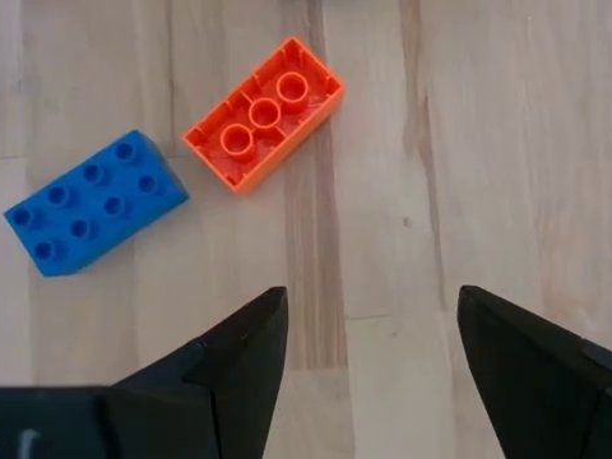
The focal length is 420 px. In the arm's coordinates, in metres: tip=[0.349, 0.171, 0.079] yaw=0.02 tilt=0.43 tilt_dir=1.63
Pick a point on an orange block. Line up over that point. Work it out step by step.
Orange block: pixel (249, 133)
Spot straight below the gripper: (360, 286)
Offset right in the image ≈ -0.047 m
Offset up in the image ≈ 0.064 m
Image right, in the arm's axes = (cos(yaw), sin(yaw)) = (cos(0.02), sin(0.02)) = (1.000, 0.020)
Image up, in the arm's axes = (-sin(yaw), cos(yaw)) = (-0.020, 1.000)
Move = offset right · image right + offset up · image up = -0.047 · (1.000, 0.020) + 0.064 · (-0.020, 1.000) = (-0.048, 0.063) m
Goal = tip + move = (0.349, 0.171) + (-0.048, 0.063) = (0.301, 0.234) m
Length of the move = √((-0.048)² + 0.063²) = 0.079 m
Lined up before moving (within 0.02 m)? 0.079 ≥ 0.02, so no
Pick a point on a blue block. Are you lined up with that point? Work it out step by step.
Blue block: pixel (116, 193)
Spot straight below the gripper: (360, 286)
Offset right in the image ≈ -0.099 m
Offset up in the image ≈ 0.039 m
Image right, in the arm's axes = (cos(yaw), sin(yaw)) = (cos(0.02), sin(0.02)) = (1.000, 0.020)
Image up, in the arm's axes = (-sin(yaw), cos(yaw)) = (-0.020, 1.000)
Move = offset right · image right + offset up · image up = -0.099 · (1.000, 0.020) + 0.039 · (-0.020, 1.000) = (-0.100, 0.037) m
Goal = tip + move = (0.349, 0.171) + (-0.100, 0.037) = (0.249, 0.208) m
Length of the move = √((-0.100)² + 0.037²) = 0.107 m
Lined up (within 0.02 m)? 0.107 ≥ 0.02, so no
